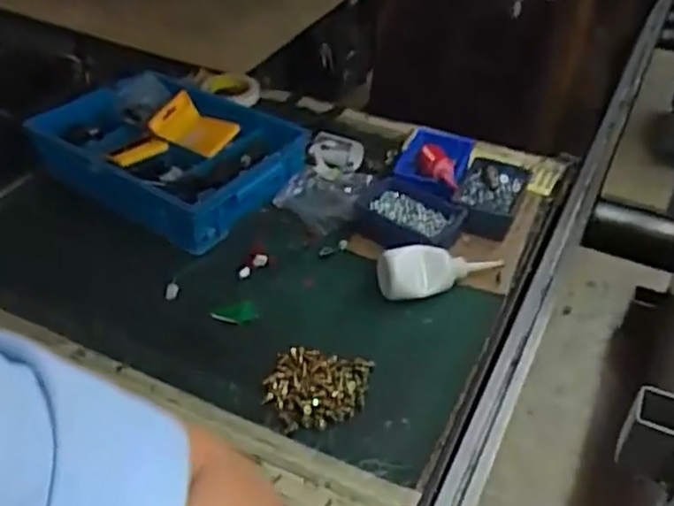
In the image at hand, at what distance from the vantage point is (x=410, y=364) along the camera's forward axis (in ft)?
2.829

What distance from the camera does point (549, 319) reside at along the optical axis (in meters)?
0.922

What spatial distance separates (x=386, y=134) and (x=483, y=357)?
1.833 feet

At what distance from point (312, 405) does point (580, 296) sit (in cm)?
42.2

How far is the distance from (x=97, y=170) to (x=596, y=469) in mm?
814

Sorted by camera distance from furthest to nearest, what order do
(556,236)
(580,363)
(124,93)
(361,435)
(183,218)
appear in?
(124,93), (556,236), (183,218), (580,363), (361,435)

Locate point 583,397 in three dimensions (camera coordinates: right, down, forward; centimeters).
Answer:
(29.3, 17.2, 83.3)

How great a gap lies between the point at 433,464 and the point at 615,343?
307 millimetres

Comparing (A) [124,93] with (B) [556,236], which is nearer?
(B) [556,236]

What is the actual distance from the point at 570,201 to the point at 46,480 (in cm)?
107.8

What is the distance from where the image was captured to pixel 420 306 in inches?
36.80

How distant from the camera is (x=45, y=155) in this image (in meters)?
1.155

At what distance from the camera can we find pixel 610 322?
916 mm

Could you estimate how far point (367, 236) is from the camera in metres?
1.030

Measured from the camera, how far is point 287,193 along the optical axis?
113.1cm

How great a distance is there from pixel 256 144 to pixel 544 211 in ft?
1.569

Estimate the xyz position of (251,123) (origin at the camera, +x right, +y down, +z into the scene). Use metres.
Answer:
(-0.143, -0.218, 1.176)

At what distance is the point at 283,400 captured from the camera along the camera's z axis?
791 mm

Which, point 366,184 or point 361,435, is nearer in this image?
point 361,435

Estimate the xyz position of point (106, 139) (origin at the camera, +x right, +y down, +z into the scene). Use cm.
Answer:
(-39.3, -19.4, 119.4)

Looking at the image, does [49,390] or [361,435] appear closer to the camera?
[49,390]

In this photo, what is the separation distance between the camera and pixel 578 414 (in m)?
0.817

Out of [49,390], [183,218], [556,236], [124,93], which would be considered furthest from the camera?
[124,93]
